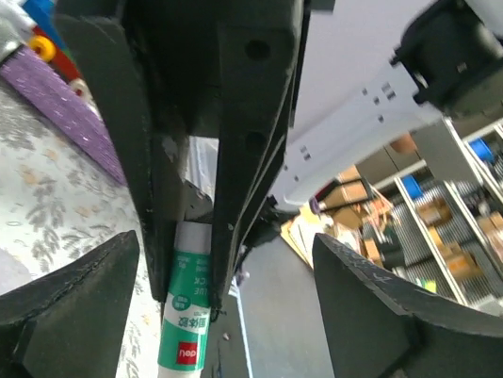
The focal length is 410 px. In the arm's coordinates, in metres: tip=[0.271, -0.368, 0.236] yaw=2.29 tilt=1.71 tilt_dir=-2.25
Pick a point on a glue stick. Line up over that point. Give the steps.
Glue stick: at (186, 311)
Where the gripper would land: (157, 281)
Offset right in the picture ~ 0.016 m
Offset up in the picture ~ -0.007 m
Picture right, in the arm's axes = (cos(yaw), sin(yaw)) = (cos(2.29), sin(2.29)) = (-0.659, 0.752)
Picture up, in the arm's axes = (-sin(yaw), cos(yaw)) = (-0.752, -0.659)
Move = offset right * picture right + offset up * picture up = 0.016 * (-0.659, 0.752) + (-0.007) * (-0.752, -0.659) = (-0.005, 0.017) m
New position = tip + move = (0.271, -0.368) + (-0.005, 0.017) = (0.266, -0.351) m
Length of the move = sqrt((-0.005)**2 + 0.017**2) = 0.018 m
Lined up before the move (within 0.02 m)? 0.018 < 0.02, so yes
